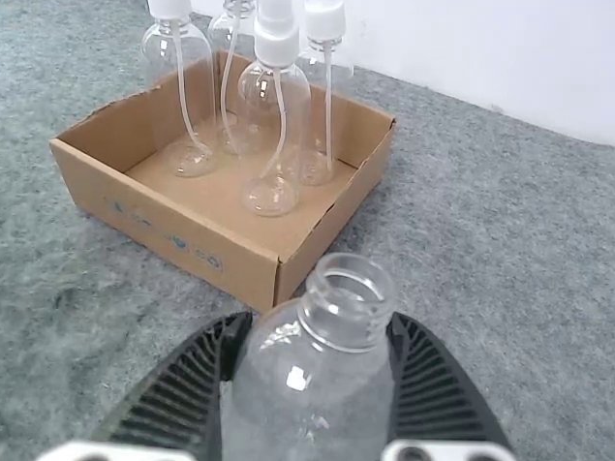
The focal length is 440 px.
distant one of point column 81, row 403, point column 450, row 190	point column 450, row 190
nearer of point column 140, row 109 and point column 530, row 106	point column 140, row 109
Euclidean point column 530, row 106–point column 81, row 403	430 millimetres
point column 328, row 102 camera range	288 millimetres
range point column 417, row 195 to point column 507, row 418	167 millimetres
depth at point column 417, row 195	333 millimetres
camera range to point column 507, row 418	222 millimetres
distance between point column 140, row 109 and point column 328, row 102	128 millimetres
